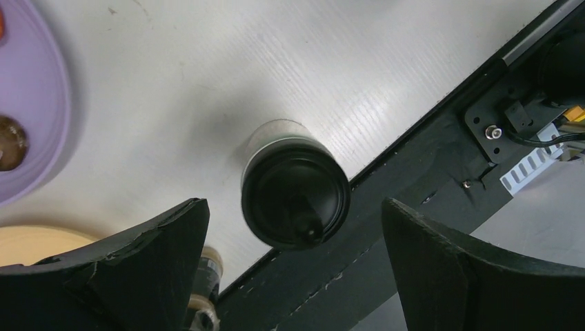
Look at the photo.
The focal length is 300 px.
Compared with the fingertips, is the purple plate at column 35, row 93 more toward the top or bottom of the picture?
top
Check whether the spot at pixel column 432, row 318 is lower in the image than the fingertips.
yes
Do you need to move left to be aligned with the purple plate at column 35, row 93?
yes
